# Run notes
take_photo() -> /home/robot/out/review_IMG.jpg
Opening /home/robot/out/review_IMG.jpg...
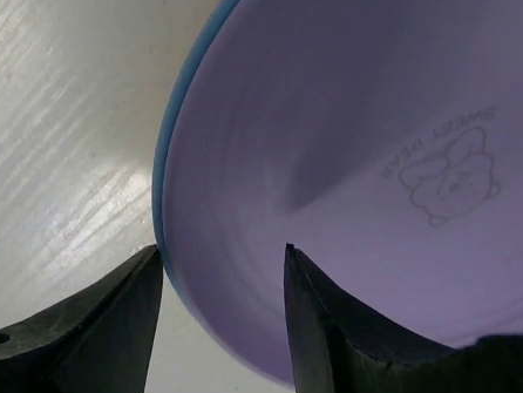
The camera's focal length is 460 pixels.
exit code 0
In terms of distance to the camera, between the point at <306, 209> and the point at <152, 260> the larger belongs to the point at <306, 209>.
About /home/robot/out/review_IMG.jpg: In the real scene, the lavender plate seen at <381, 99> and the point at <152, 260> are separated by 3.3 inches, point to point.
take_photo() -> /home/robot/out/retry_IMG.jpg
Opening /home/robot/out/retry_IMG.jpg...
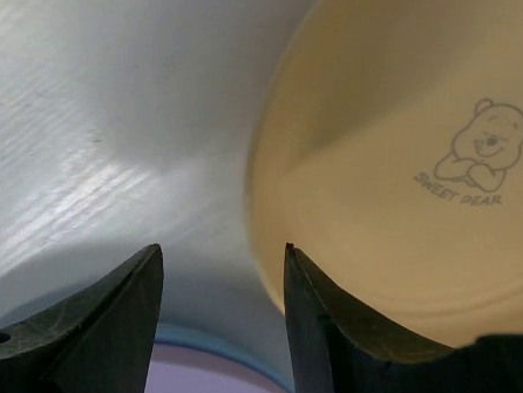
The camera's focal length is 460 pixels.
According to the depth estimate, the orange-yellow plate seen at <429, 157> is 7.5 inches from the camera.
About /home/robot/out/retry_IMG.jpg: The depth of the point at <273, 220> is 7.5 inches.
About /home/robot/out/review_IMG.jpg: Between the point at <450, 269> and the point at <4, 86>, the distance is 7.0 inches.
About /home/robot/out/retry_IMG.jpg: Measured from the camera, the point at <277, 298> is 8.2 inches away.
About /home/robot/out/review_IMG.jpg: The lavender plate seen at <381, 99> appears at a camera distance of 5.7 inches.
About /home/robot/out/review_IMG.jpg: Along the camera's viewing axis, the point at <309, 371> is 3.7 inches out.
